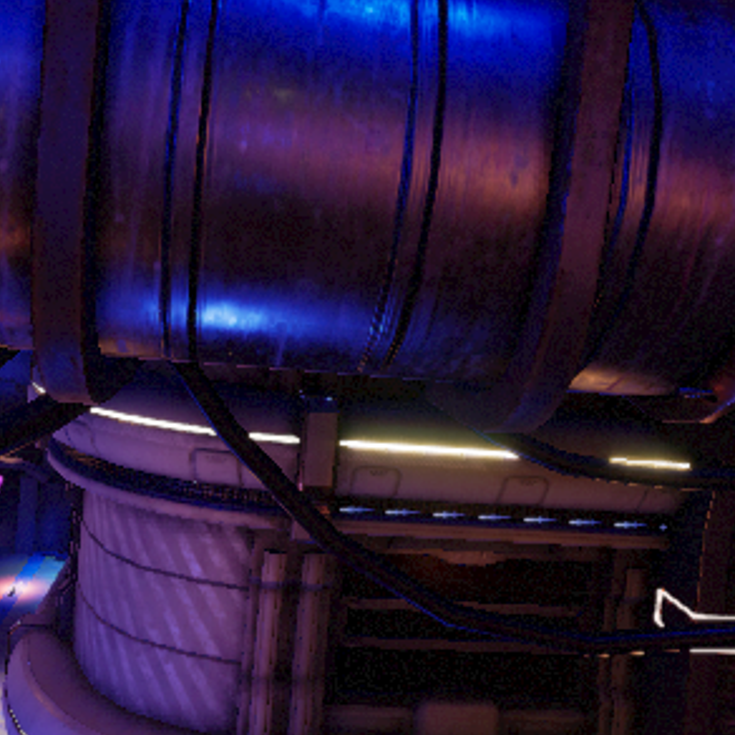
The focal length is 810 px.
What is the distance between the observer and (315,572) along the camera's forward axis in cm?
1068

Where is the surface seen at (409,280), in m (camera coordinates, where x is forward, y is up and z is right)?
(2.61, 0.29, 0.13)

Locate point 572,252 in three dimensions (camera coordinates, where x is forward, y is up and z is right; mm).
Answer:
(2416, 354, 613)

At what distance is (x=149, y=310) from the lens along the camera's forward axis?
264cm

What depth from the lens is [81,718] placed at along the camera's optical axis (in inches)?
442

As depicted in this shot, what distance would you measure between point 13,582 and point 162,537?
1847 centimetres

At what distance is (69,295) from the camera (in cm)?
226

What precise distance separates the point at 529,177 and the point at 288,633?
9.55 meters

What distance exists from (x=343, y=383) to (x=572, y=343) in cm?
809

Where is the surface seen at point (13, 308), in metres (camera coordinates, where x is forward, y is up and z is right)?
(2.60, 0.20, -1.16)

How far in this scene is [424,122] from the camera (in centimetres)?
243

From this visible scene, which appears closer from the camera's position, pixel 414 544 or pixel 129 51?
pixel 129 51

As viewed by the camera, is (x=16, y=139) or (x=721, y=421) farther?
(x=721, y=421)

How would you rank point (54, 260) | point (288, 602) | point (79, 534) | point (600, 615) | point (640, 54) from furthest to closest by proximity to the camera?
point (79, 534), point (600, 615), point (288, 602), point (640, 54), point (54, 260)

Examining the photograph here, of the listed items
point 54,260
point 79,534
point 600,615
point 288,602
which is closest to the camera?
point 54,260

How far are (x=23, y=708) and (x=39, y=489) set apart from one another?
61.6 ft

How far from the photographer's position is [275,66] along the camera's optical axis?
2340 millimetres

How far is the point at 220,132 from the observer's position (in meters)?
2.34

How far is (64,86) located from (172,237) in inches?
21.3

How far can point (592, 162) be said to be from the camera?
237 cm

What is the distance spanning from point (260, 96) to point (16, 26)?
0.73 m

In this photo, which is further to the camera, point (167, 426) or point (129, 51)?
point (167, 426)

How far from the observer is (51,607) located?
14.4 metres
